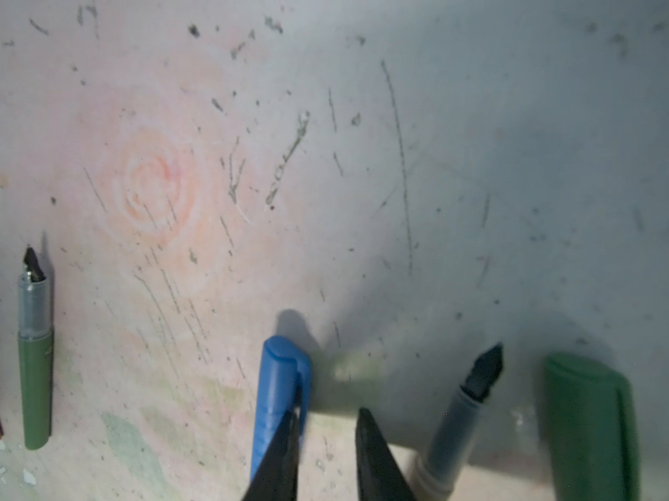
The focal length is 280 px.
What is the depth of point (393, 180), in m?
0.076
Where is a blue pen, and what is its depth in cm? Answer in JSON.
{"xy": [283, 385], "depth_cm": 9.3}
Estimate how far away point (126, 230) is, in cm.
11.3
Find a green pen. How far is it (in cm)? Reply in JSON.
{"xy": [34, 282], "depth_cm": 12.8}
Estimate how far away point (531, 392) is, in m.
0.076
